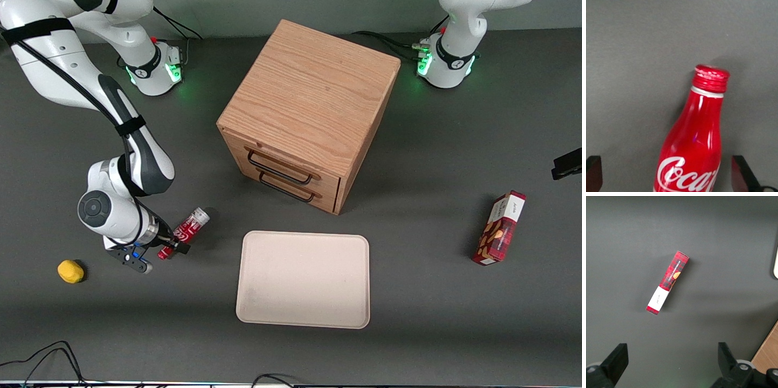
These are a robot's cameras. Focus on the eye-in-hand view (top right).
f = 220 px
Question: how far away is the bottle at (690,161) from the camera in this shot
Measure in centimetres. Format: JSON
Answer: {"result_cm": 16.8}

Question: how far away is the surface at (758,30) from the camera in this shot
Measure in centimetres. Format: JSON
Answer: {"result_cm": 19.2}

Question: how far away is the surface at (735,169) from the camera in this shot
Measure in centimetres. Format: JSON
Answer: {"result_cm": 13.1}

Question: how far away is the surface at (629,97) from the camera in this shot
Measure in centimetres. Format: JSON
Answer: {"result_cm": 20.9}

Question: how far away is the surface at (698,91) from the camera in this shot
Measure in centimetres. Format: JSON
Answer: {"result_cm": 17.1}

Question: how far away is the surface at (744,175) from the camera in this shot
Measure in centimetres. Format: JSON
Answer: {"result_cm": 11.5}

